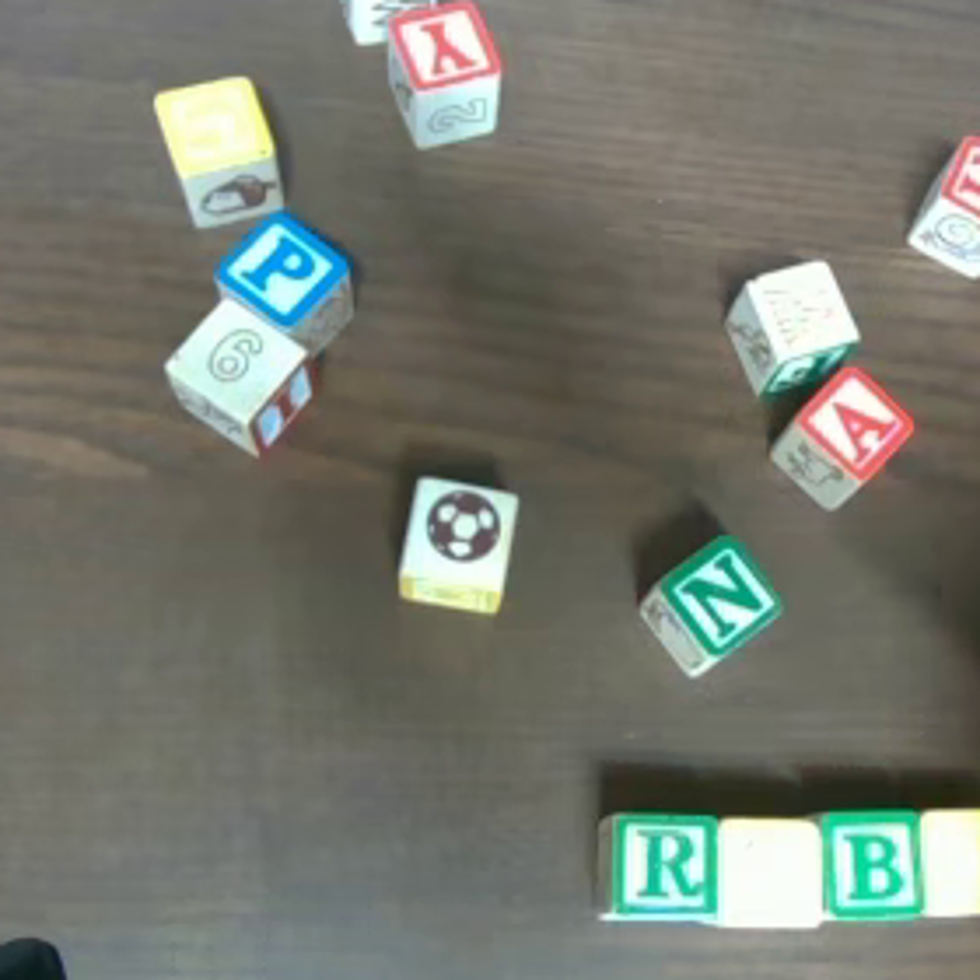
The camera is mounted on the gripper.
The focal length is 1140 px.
Is the blue-bordered cube at pixel (x=281, y=274) narrow enough to go between the gripper's fingers at their full opening of 2 centimetres?
(a) Yes
(b) No
(b) No
State whether the pale block at pixel (x=446, y=68) lies to the right or left of the blue-bordered cube at pixel (x=281, y=274) as seen in the image.
(a) left
(b) right
(b) right
vertically in the picture, does the pale block at pixel (x=446, y=68) go down or up to reach the blue-bordered cube at pixel (x=281, y=274)?
(a) up
(b) down
(b) down
